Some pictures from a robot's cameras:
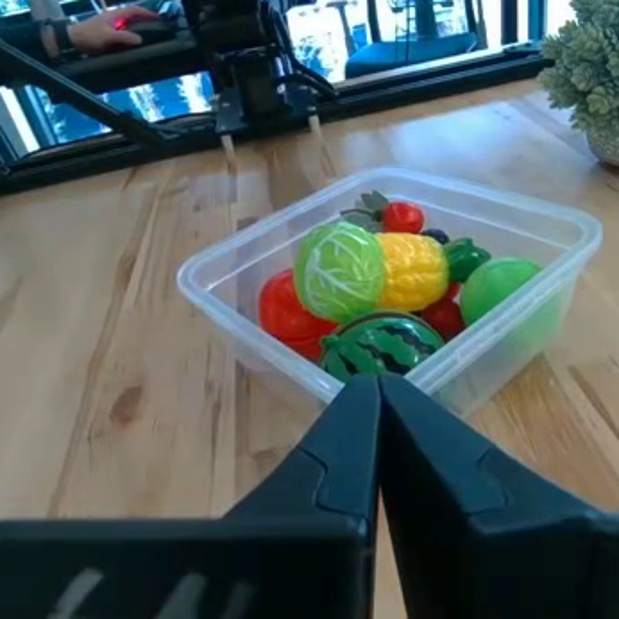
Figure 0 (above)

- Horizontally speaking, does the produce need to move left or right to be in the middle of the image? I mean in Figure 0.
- Left
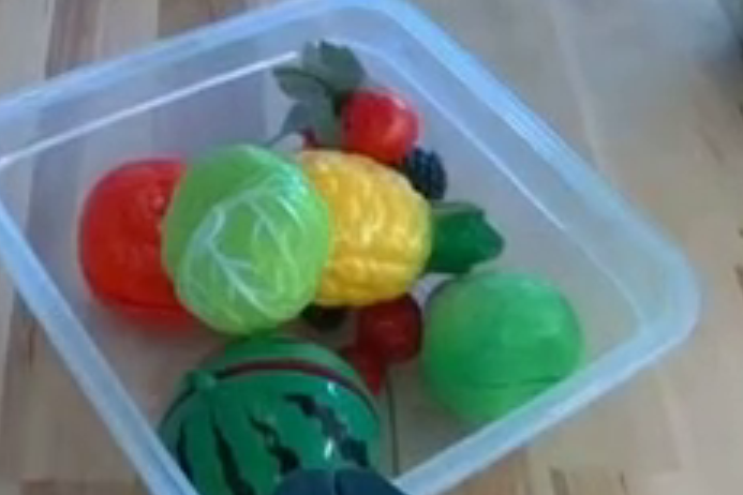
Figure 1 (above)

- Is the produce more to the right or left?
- Left
